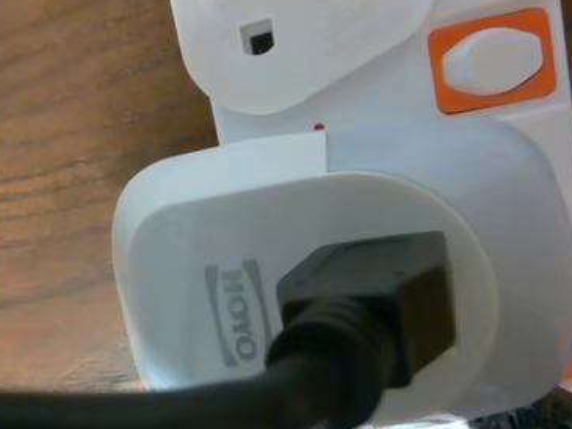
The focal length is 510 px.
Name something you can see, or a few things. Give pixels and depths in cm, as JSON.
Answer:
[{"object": "orange switch", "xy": [494, 58], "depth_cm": 9.9}, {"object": "white adapter", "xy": [243, 215], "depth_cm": 7.4}]

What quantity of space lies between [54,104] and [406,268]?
4.95 inches

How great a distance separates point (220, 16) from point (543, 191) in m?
0.065

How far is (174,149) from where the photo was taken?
0.446 ft

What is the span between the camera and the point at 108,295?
0.145 metres

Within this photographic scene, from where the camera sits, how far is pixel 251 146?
0.260 ft

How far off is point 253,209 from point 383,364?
0.132 feet

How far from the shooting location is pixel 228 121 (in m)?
0.104

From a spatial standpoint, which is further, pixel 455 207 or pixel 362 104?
pixel 362 104

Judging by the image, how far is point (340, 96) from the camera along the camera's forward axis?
0.100m

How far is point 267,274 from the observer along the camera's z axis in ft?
0.243

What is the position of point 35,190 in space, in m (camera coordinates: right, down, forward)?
(-0.076, -0.008, 0.145)

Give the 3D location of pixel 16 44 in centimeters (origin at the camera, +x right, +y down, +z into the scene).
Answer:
(-7.8, -5.0, 13.9)

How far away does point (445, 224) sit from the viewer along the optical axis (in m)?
0.069

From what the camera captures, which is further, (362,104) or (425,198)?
(362,104)

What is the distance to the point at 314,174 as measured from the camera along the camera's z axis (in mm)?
72

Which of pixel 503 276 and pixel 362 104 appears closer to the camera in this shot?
pixel 503 276
